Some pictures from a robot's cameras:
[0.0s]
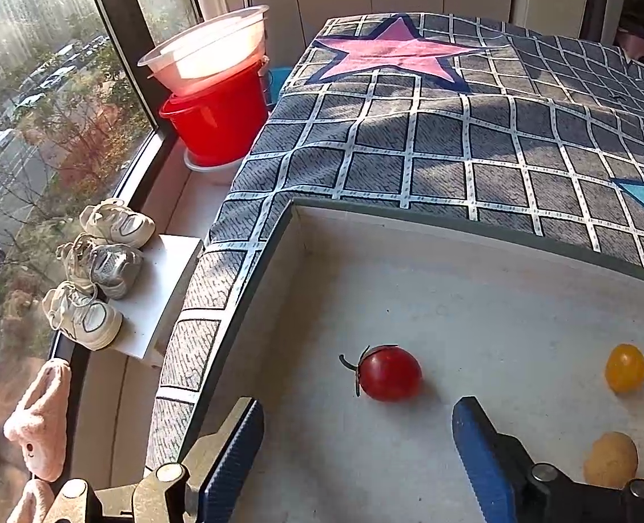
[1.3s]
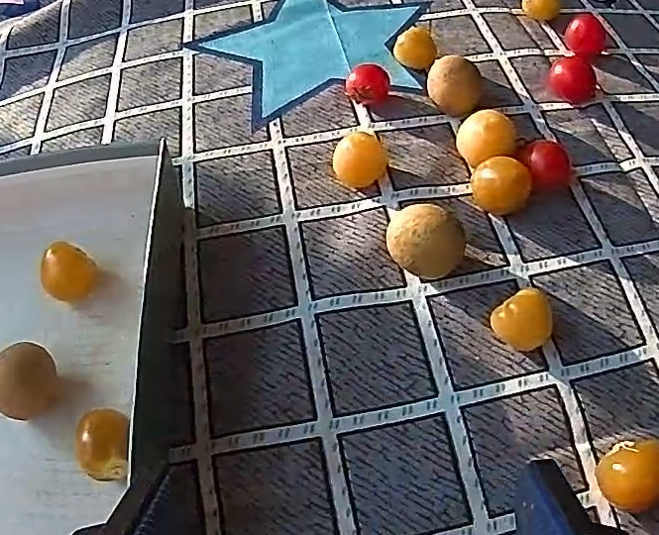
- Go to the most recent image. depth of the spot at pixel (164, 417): 18.3 cm.
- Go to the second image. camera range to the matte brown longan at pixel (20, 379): 17.5 cm.
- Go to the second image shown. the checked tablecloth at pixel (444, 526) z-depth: 16.5 cm.
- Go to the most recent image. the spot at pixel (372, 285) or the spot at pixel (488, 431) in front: The spot at pixel (488, 431).
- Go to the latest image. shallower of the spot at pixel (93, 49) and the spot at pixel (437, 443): The spot at pixel (437, 443).
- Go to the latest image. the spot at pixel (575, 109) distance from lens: 26.7 cm.
